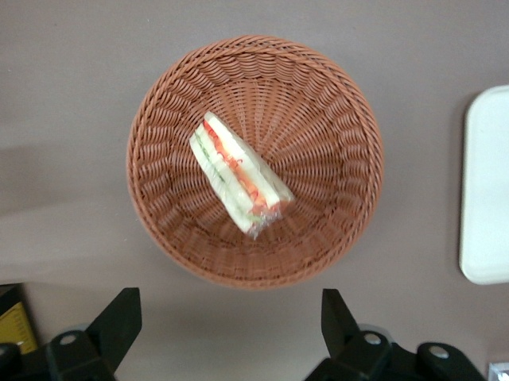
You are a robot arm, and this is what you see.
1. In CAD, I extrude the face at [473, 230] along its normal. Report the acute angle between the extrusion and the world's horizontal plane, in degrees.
About 86°.
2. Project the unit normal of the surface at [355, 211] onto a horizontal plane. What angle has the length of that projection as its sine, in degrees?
About 64°.
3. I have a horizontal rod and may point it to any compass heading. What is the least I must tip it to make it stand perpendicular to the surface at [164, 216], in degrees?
About 30°.
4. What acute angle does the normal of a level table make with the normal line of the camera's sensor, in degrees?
About 14°.
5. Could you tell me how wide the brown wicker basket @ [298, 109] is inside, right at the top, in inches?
About 10.7 inches.
